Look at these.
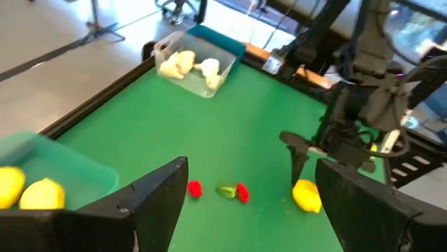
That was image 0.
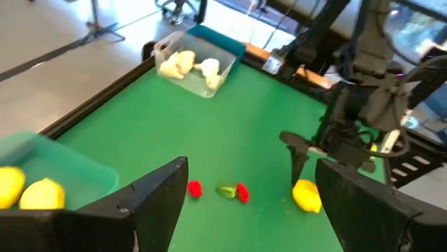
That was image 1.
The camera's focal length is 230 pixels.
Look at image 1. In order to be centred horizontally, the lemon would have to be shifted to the right.
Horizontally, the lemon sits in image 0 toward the left.
